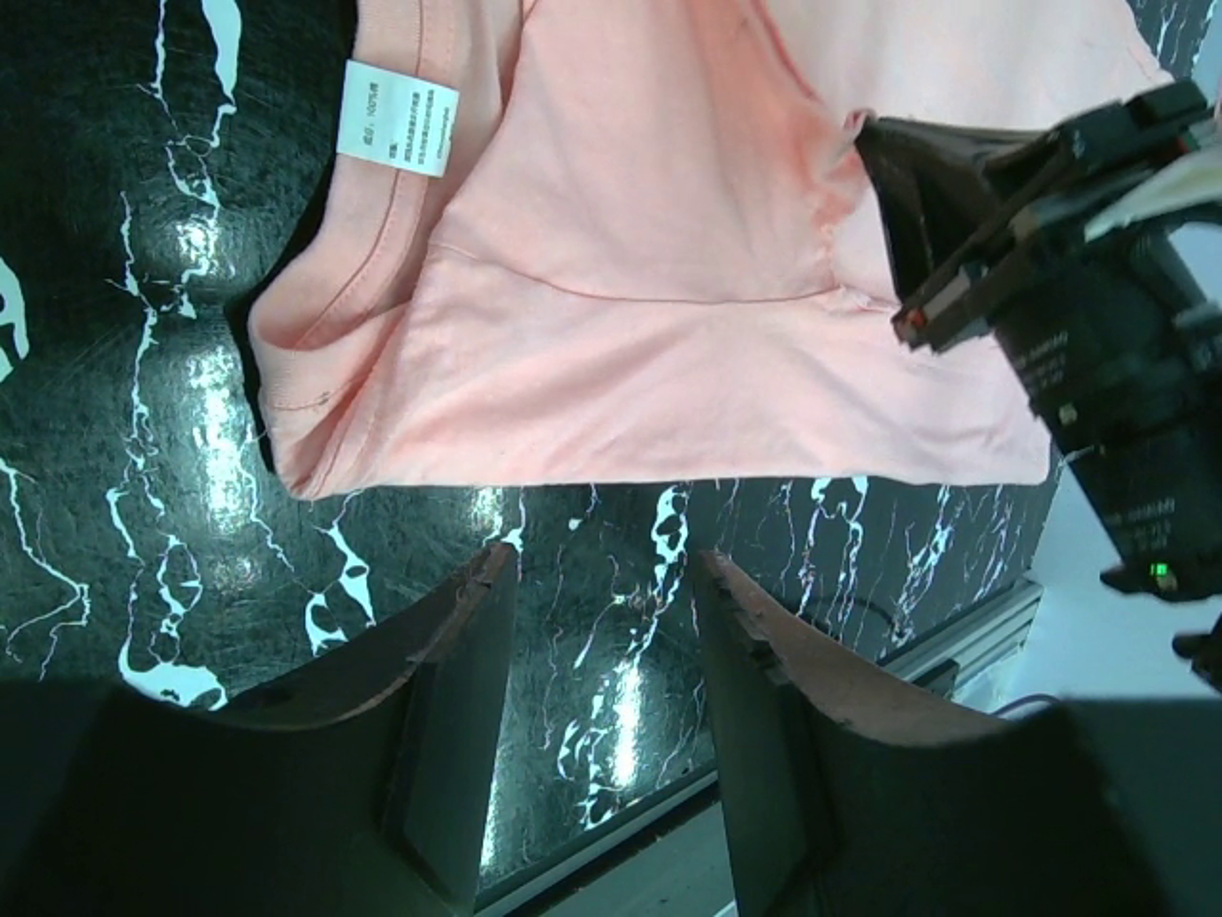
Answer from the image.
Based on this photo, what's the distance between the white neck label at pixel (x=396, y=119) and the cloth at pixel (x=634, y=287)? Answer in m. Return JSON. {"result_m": 0.111}
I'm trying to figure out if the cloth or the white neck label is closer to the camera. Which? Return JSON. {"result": "white neck label"}
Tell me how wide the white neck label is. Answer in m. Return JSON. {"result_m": 0.031}
